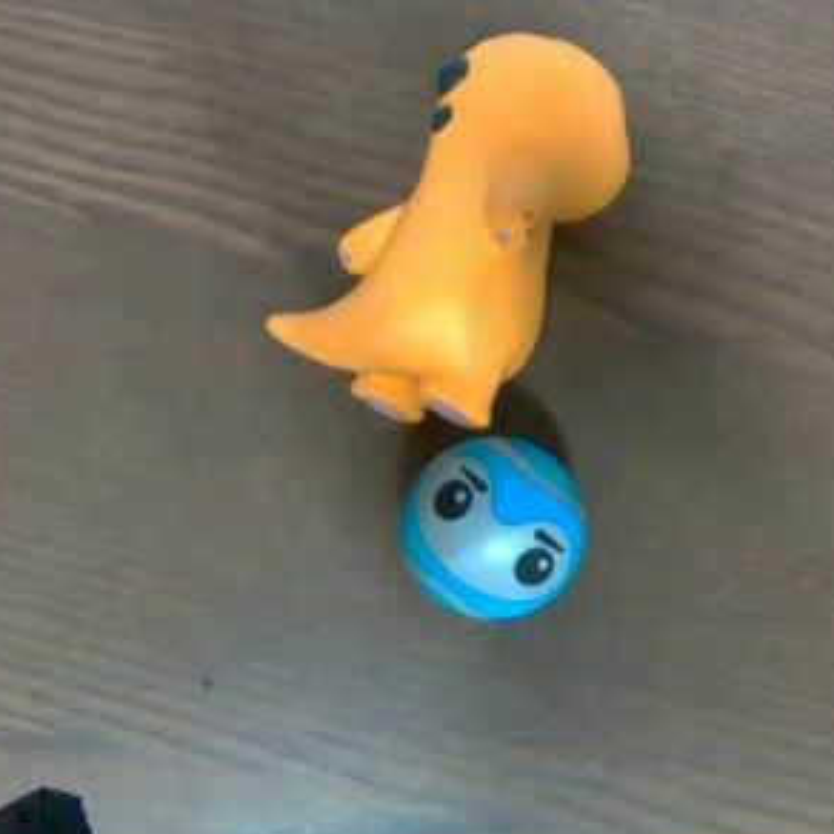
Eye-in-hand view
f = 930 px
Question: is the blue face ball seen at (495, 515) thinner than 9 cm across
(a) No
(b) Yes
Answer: b

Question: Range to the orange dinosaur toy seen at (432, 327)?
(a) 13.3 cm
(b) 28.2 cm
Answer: b

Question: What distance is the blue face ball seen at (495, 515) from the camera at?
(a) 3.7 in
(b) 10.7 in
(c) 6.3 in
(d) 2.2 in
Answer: b

